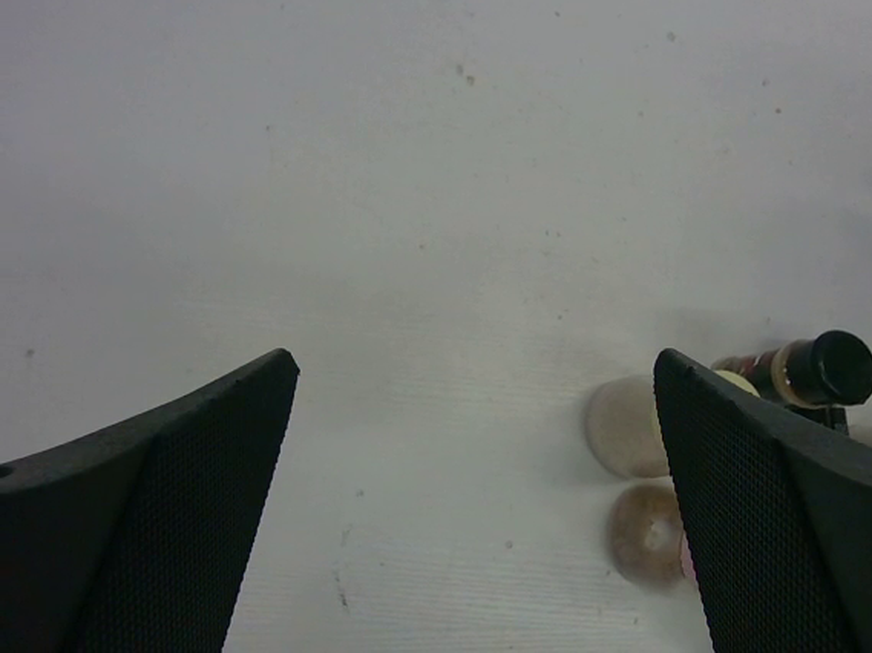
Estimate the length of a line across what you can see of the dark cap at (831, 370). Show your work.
Actual span ≈ 3.9 cm
Edges: (831, 331), (831, 403)
Span in pixels = 403 − 331 = 72 px
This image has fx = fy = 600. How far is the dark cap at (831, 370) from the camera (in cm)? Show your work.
Depth = focal length × actual span / span in pixels = 600 × 3.9 / 72 = 32.5 cm
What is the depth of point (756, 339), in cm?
43.1
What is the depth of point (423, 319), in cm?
37.2
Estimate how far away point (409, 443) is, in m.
0.352
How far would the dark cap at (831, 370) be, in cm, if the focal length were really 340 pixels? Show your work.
Depth = focal length × actual span / span in pixels = 340 × 3.9 / 72 = 18.4 cm
